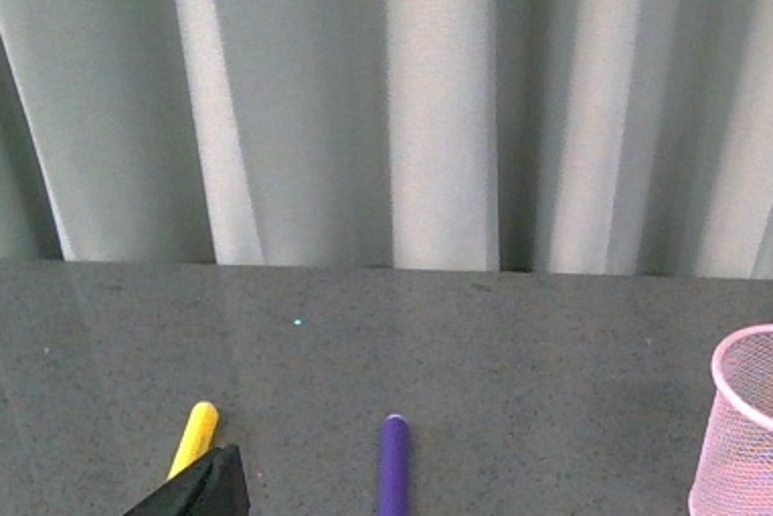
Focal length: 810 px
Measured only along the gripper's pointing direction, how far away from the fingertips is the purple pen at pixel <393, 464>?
approximately 27.2 centimeters
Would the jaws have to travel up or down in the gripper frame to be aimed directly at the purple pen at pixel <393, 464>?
down
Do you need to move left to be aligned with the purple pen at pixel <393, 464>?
yes
